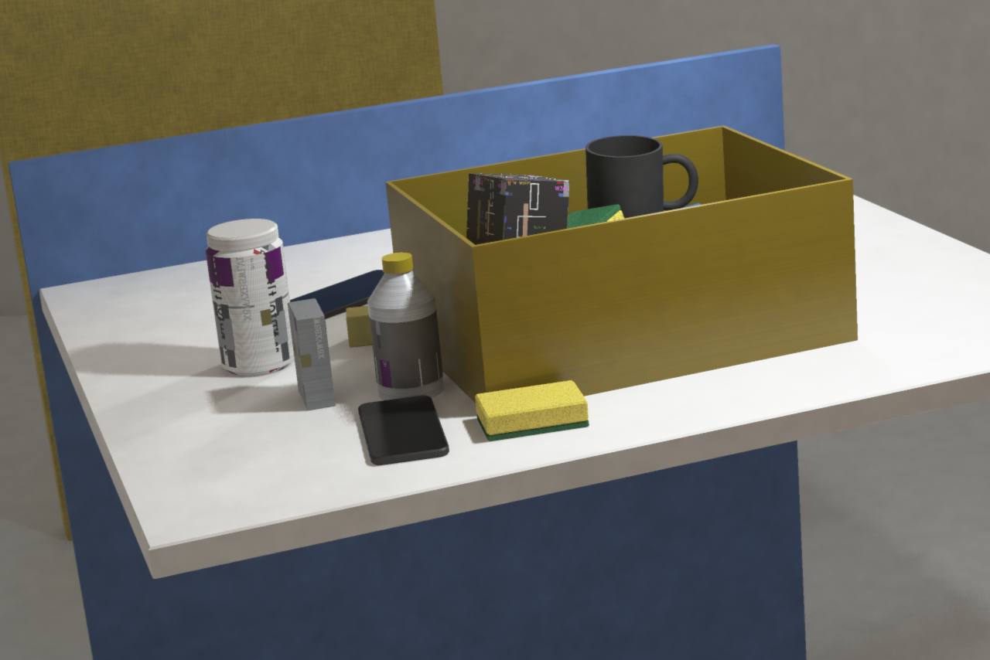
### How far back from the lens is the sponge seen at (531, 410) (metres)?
1.83 metres

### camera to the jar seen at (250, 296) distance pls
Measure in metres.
2.04 metres

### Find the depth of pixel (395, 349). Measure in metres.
1.93 metres

